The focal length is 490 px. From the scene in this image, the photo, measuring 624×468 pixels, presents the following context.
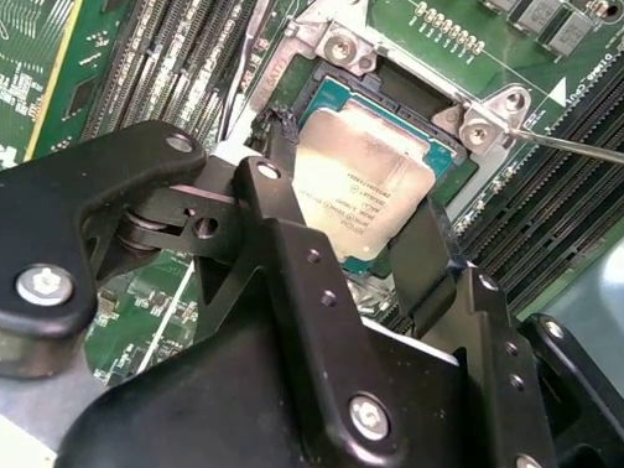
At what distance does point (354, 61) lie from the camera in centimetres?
13.2

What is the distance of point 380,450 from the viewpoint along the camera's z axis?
6.2cm

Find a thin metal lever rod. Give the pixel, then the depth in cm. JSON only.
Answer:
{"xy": [615, 159], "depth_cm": 10.3}

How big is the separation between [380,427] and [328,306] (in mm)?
21

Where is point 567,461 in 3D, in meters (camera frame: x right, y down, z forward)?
(0.052, 0.046, 0.100)

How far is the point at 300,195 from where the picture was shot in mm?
150

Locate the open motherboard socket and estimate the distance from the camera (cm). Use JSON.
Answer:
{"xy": [331, 105], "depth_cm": 13.7}

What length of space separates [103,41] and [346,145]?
0.070 m

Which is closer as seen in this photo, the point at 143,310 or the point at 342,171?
the point at 342,171

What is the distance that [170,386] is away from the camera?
0.063m

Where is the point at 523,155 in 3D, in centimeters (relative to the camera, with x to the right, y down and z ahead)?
(6.5, -2.4, 14.9)

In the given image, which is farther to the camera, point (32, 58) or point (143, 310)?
point (143, 310)

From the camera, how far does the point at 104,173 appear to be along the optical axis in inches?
3.46

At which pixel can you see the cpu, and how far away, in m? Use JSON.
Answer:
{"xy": [357, 185], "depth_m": 0.147}

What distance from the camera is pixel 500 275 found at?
17.1cm

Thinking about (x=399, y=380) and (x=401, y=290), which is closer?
(x=399, y=380)

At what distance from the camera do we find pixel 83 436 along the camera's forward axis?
0.184 ft

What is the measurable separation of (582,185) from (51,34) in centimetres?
16.6

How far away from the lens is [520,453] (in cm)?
7.4

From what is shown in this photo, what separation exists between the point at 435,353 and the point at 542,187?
0.087 metres
